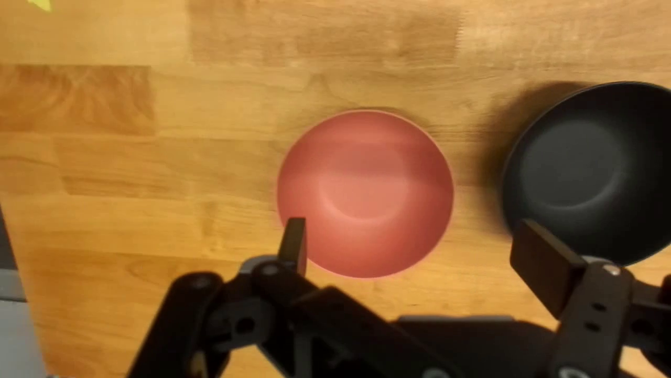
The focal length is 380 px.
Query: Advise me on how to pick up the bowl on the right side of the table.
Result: Grip it gently by the rim and keep it level as you lift.
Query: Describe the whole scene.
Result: A pink bowl and a black bowl sit next to each other on a light wooden surface, seen from above. Both look empty. Dark gripper parts reach in from the bottom of the view.
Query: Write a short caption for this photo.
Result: Two bowls on a wooden table
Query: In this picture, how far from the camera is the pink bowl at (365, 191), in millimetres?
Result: 429
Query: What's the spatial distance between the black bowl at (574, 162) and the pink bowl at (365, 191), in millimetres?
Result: 216
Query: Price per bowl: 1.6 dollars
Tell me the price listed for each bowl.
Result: Each bowl is listed at 1.6 dollars.
